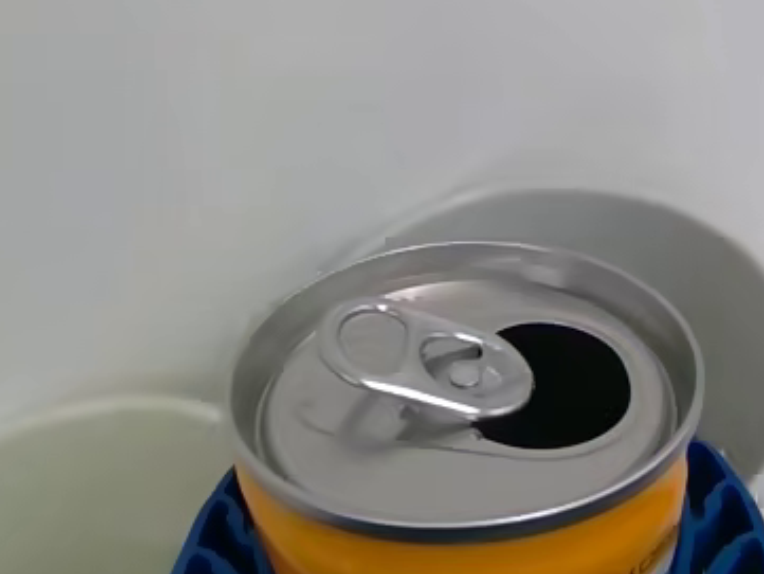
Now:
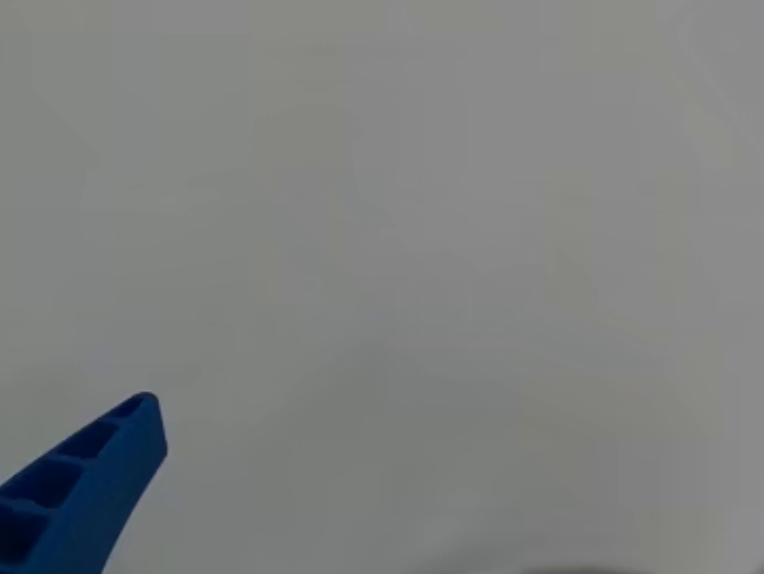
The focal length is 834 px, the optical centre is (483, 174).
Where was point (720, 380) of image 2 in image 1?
[709, 119]
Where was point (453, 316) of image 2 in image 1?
[485, 14]
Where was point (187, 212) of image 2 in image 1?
out of view
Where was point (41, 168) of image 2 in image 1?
out of view
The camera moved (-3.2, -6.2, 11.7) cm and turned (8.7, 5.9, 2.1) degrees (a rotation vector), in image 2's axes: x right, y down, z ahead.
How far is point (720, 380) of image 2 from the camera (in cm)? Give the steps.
Match in image 1: (709, 119)
Lens distortion: small
Without the rotation = (709, 119) rotated by (-8.7, -5.9, -2.1) degrees = (619, 239)
Parallax in y = 239 - 380 = -141 px
Pixels from centre = 239 - 174 = 65 px
Depth = (focal length * move down - pixels from centre * move ahead) / parallax = (834 * (-6.2) - 65 * 11.7) / (-141) = (-5170.8 - 760.5) / (-141) = -5931.3 / (-141) = 42.1 cm
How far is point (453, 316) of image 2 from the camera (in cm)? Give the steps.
Match in image 1: (485, 14)
Lens distortion: small
Without the rotation = (485, 14) rotated by (-8.7, -5.9, -2.1) degrees = (396, 144)
Parallax in y = 144 - 316 = -172 px
Pixels from centre = 144 - 174 = -30 px
Depth = (focal length * move down - pixels from centre * move ahead) / parallax = (834 * (-6.2) - (-30) * 11.7) / (-172) = (-5170.8 - (-351)) / (-172) = -4819.8 / (-172) = 28.0 cm
